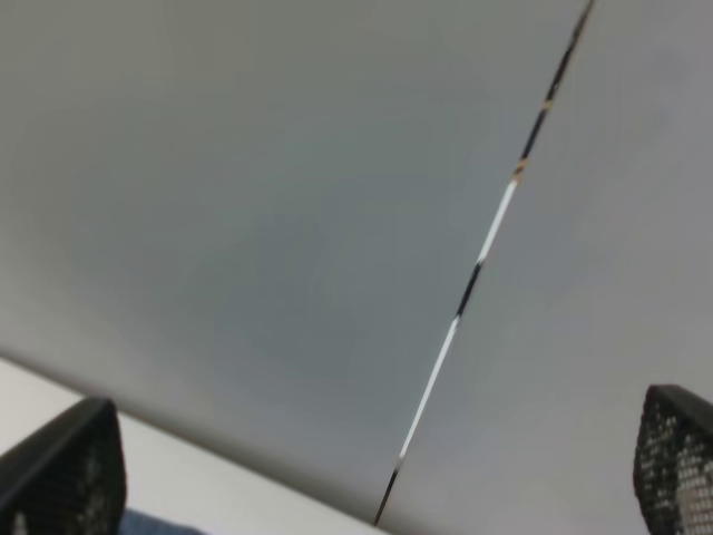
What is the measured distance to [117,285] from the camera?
1.495ft

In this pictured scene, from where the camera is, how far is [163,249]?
42.6 cm

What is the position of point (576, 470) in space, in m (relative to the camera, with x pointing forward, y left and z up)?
(0.416, -0.132, -0.123)

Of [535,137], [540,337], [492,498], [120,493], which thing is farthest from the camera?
[492,498]

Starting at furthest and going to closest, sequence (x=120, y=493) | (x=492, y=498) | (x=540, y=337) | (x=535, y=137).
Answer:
(x=492, y=498), (x=540, y=337), (x=535, y=137), (x=120, y=493)

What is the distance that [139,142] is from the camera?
0.389 meters

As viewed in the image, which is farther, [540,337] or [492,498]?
[492,498]

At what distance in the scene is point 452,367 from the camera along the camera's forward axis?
0.403 metres

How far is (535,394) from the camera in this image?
1.295 ft

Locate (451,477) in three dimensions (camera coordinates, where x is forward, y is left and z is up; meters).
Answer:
(0.453, -0.062, -0.139)

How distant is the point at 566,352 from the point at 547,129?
12.8 cm

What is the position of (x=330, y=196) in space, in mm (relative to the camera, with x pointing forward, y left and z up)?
(369, 16, 39)

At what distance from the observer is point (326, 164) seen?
1.178 ft

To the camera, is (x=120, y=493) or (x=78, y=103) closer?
(x=120, y=493)

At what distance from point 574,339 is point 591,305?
0.023 meters

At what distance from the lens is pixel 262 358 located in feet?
1.473

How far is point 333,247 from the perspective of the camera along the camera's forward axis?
386 millimetres

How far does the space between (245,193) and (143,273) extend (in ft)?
0.346

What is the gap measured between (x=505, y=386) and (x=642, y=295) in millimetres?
96

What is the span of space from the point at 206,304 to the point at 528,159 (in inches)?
8.90

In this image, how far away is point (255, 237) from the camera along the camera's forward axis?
0.399 metres

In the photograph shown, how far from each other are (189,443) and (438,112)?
0.329 m

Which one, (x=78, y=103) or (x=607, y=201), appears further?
(x=78, y=103)
